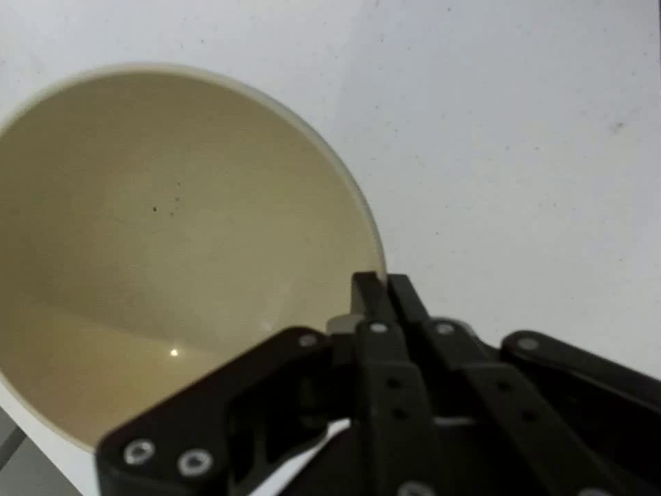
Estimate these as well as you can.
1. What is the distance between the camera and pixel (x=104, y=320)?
0.207 m
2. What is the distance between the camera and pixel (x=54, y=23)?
0.274 m
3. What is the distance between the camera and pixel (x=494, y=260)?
0.314 m
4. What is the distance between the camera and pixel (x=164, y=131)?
0.177 m
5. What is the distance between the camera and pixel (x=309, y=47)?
0.273 m
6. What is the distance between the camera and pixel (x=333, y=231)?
0.190 m
